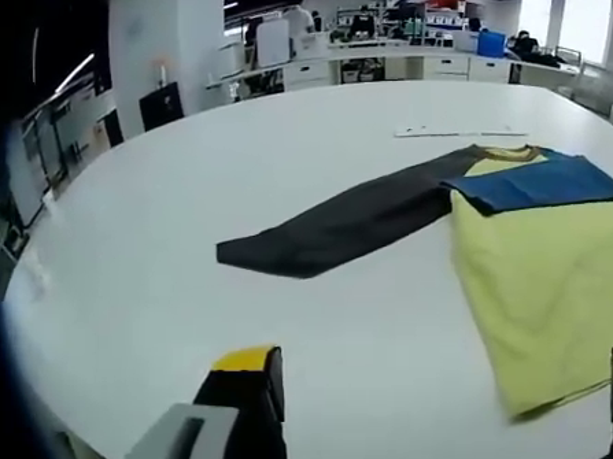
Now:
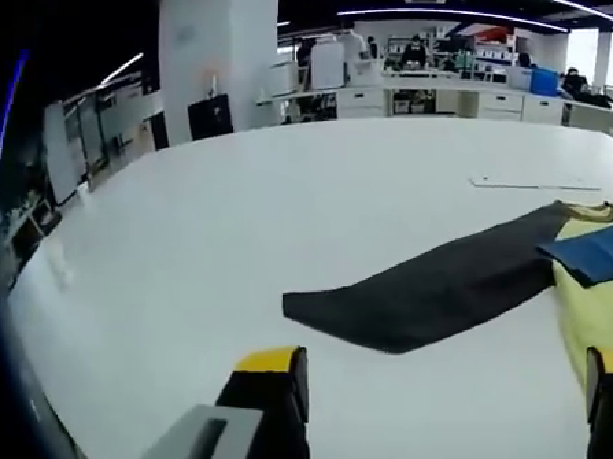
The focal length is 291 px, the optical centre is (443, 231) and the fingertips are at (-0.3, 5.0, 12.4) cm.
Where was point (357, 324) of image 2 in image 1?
[276, 258]
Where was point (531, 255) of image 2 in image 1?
[432, 187]
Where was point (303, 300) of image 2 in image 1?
[233, 246]
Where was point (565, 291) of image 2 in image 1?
[459, 216]
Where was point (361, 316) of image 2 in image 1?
[279, 251]
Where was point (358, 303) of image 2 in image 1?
[277, 241]
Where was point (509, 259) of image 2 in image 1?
[412, 192]
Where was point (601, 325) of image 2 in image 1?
[499, 250]
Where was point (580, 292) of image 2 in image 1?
[478, 219]
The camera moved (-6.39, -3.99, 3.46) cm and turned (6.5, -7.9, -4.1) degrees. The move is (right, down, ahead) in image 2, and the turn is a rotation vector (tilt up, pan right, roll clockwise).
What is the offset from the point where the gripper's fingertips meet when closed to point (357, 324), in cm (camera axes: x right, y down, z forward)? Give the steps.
Same point in image 1: (276, 258)
Lens distortion: too large to triangulate
Estimated depth ≈ 26.2 cm
Right of the camera ≈ -8.4 cm
Down from the camera ≈ 9.0 cm
Offset = (right, down, depth) − fingertips = (-8.4, 9.0, 26.2) − (-0.3, 5.0, 12.4) = (-8.1, 4.0, 13.8) cm
Would the fingertips close on that exact spot? no
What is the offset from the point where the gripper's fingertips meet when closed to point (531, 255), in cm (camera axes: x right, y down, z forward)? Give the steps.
Same point in image 1: (432, 187)
Lens distortion: small
With the camera's turn undone = (432, 187) rotated by (-6.5, 7.9, 4.1) degrees = (474, 221)
Disparity in x = 474 − 531 = -57 px
Pixels from centre = 474 − 443 = 31 px
Depth = (focal length × move right − pixels from centre × move ahead) / disparity = (291 × (-6.39) − 31 × 3.46) / (-57) = (-1859.49 − 107.26) / (-57) = -1966.75 / (-57) = 34.5 cm
Right of the camera ≈ 10.8 cm
Down from the camera ≈ 3.0 cm
Offset = (right, down, depth) − fingertips = (10.8, 3.0, 34.5) − (-0.3, 5.0, 12.4) = (11.1, -2.0, 22.1) cm
Would the fingertips close on that exact spot? no
